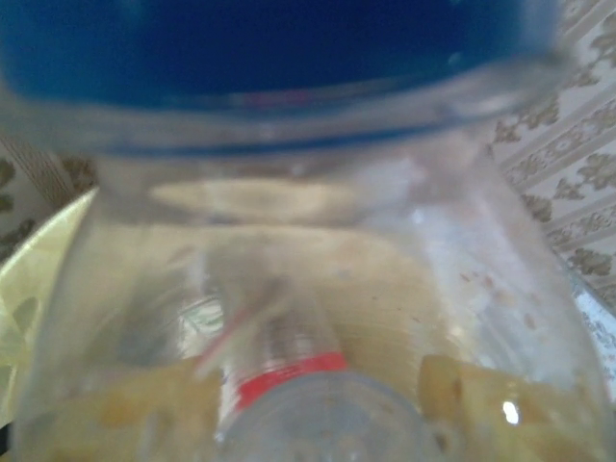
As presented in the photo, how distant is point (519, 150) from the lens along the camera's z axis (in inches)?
24.97

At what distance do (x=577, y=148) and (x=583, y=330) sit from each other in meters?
0.31

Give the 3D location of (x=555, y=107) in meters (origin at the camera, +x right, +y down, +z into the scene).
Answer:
(0.365, -0.186, 0.554)

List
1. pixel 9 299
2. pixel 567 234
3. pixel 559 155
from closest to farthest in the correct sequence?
pixel 9 299
pixel 559 155
pixel 567 234

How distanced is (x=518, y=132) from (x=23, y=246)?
67.2 cm

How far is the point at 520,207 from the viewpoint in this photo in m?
0.68

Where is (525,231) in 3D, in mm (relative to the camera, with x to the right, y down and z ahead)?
(378, 0, 658)

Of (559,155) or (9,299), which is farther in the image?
(559,155)

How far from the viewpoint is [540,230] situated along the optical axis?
69.6 cm

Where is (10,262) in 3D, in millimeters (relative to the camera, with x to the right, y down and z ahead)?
(-139, 14, 171)

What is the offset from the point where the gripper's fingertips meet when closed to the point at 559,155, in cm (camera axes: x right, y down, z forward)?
(39.7, -15.6, 50.2)

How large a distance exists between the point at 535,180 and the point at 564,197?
0.05 m

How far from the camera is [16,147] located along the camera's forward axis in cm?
18.8

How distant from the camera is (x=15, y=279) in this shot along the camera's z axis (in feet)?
0.59

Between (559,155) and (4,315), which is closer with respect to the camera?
(4,315)

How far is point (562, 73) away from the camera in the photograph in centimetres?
52.1

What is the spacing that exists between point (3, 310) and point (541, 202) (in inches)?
29.52

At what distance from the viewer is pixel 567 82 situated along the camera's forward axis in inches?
20.65

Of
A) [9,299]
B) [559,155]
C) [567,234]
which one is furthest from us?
[567,234]

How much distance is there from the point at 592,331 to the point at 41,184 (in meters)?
0.81

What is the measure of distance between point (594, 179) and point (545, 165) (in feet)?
0.24

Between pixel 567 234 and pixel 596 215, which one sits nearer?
pixel 596 215

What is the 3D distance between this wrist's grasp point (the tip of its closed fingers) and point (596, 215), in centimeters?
70.9

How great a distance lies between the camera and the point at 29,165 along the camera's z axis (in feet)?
0.67

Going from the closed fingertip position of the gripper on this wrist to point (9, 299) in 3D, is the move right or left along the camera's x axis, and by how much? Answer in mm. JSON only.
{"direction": "left", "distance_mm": 150}

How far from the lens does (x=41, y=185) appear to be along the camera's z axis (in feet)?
0.73
